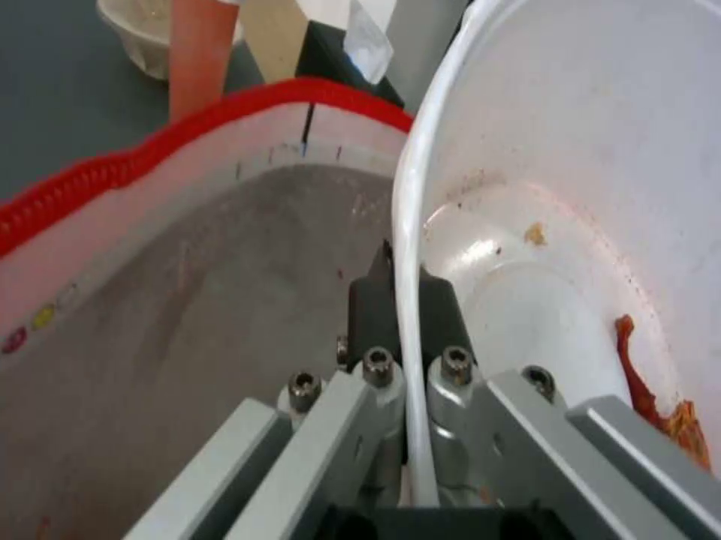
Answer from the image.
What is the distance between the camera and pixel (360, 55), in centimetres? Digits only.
71.0
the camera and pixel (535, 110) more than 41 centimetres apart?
No.
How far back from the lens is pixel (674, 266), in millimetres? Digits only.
202
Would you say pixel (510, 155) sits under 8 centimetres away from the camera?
No.
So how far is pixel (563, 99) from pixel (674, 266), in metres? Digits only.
0.097
